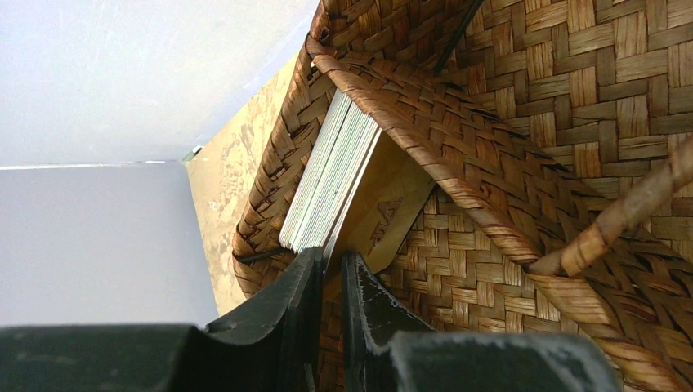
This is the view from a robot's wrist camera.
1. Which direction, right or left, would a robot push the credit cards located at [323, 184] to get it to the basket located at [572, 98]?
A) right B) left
A
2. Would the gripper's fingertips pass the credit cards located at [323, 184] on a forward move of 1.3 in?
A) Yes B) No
A
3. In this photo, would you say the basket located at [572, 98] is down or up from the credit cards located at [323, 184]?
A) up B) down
A
